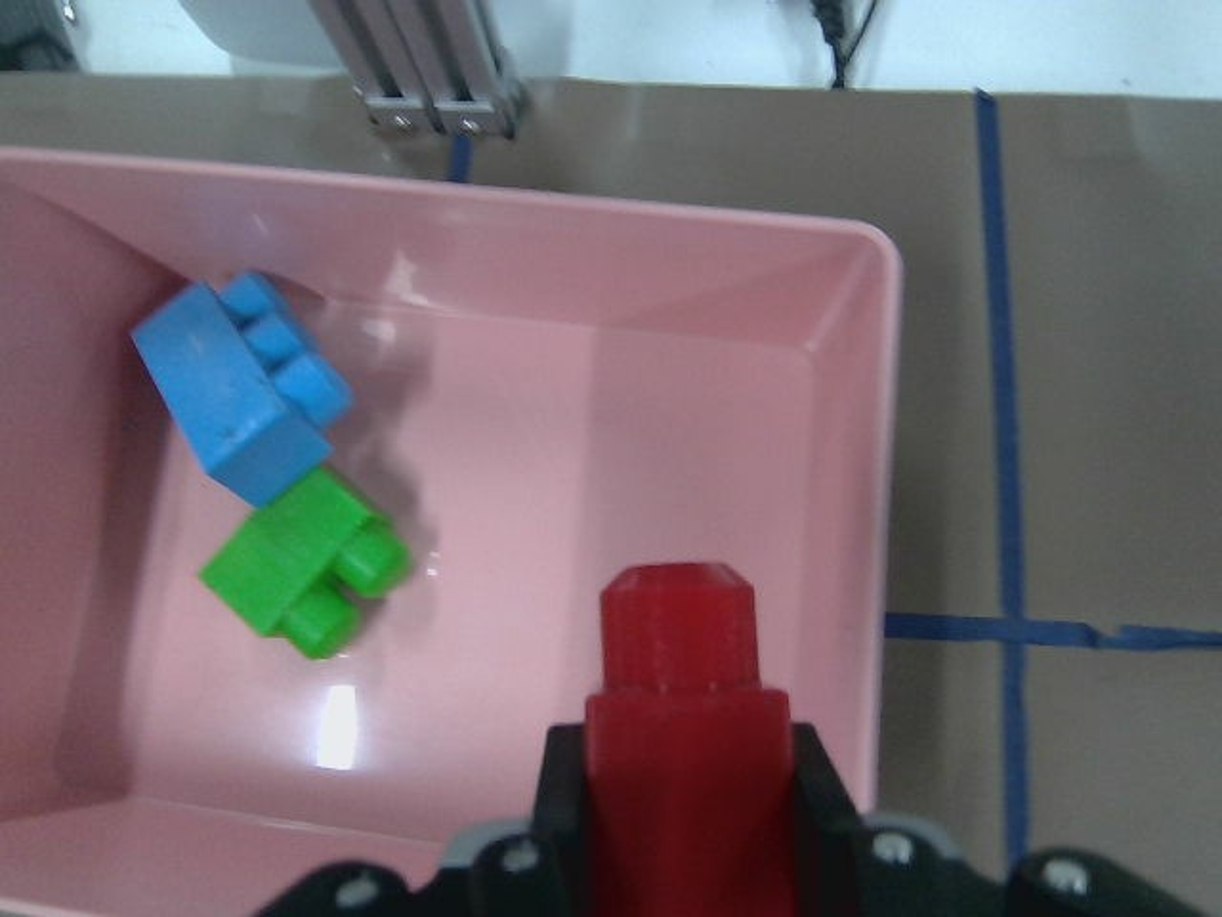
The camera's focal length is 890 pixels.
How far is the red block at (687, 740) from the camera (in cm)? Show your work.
Real span ≈ 3.1 cm
Edge pixels: (587, 740), (791, 740)
Apparent span = 791 - 587 = 204 px
Distance = focal length × real span / apparent span = 890 × 3.1 / 204 = 13.5 cm
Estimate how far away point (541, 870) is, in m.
0.110
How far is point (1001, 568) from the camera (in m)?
0.364
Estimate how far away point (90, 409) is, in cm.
37.6
